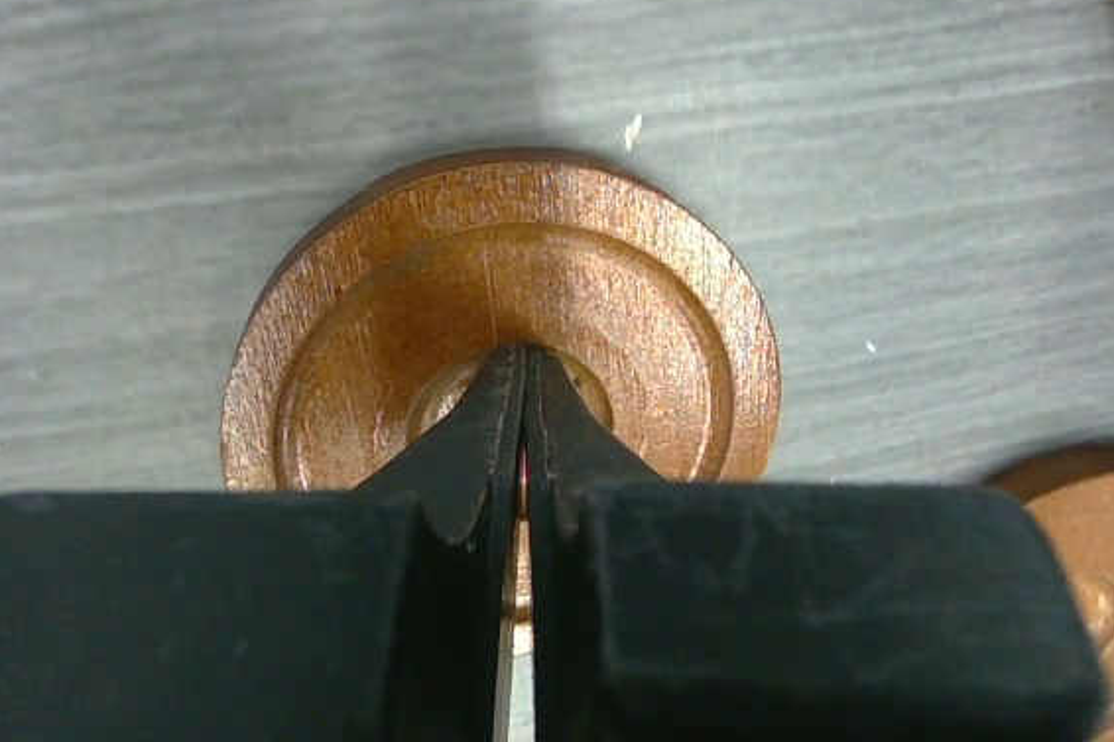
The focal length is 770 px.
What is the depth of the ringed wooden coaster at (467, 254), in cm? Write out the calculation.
Physical size: about 9.5 cm
Edges: (249, 324), (765, 312)
Size in the image = sqrt((765 - 249)^2 + (324 - 312)^2) = 516 px
Distance from the camera = focal length * physical size / size in the image = 770 * 9.5 / 516 = 14.2 cm
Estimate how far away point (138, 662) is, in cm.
3.0
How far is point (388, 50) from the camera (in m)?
0.13
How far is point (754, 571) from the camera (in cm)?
3.2
